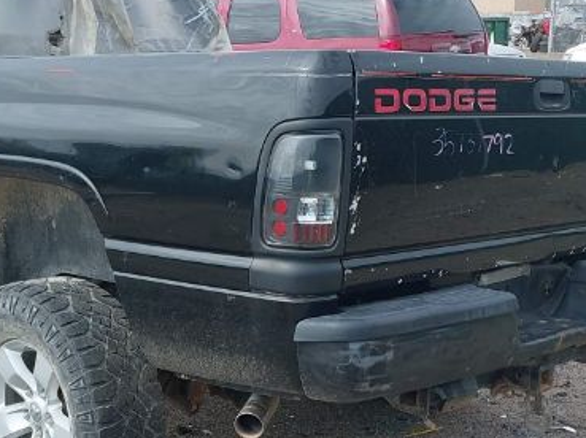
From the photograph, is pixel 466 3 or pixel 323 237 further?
pixel 466 3

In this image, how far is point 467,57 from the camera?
2.90 meters

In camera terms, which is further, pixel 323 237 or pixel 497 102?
pixel 497 102

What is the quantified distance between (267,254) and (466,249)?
2.27 feet

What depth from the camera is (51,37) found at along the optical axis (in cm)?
439

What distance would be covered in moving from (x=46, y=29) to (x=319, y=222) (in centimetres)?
235

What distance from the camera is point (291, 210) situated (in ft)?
8.22

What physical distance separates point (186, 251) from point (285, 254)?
313mm

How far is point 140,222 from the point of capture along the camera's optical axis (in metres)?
2.78

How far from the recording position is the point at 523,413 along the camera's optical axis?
4.31 meters

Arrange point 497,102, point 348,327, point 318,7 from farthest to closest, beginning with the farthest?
point 318,7 > point 497,102 > point 348,327

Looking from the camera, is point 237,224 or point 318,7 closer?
point 237,224

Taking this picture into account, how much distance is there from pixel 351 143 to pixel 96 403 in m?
1.05

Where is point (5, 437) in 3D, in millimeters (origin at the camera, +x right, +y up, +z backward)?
(-950, -723, -3185)

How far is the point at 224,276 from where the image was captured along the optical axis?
2.61m

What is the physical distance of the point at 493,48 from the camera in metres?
15.2

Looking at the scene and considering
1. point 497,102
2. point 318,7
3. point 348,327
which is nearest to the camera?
point 348,327

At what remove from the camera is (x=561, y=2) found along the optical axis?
46.1 meters

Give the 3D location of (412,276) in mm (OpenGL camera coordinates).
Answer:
(321, -160, -2773)

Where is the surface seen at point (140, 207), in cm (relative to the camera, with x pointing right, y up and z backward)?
(-43, 3, -277)

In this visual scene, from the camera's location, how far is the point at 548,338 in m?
3.08

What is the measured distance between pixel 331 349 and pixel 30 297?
1040 mm

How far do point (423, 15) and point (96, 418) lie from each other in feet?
25.9
